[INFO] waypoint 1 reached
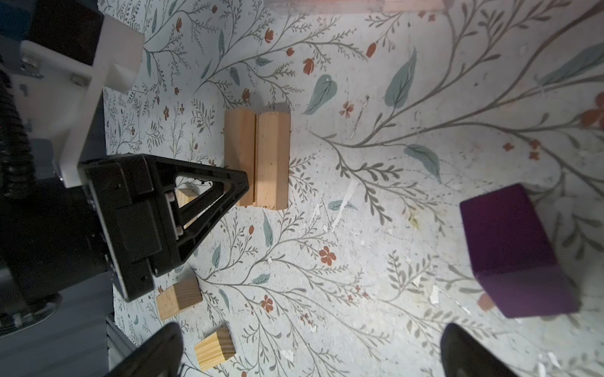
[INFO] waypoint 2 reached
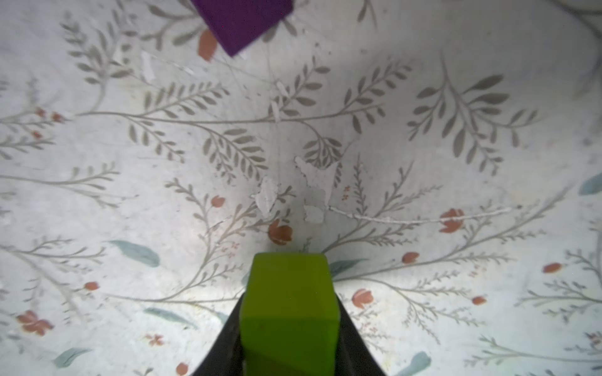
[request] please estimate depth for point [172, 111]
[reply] about 8.7 centimetres
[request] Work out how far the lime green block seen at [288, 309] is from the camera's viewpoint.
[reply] about 6.5 centimetres
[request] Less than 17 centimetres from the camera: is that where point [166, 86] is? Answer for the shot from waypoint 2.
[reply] yes
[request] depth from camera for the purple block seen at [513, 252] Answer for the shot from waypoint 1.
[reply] about 10.3 centimetres
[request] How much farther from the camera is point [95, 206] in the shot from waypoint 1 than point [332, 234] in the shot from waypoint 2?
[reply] 3.4 centimetres
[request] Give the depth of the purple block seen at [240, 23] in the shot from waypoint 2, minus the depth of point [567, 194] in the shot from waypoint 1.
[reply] -3.7 centimetres
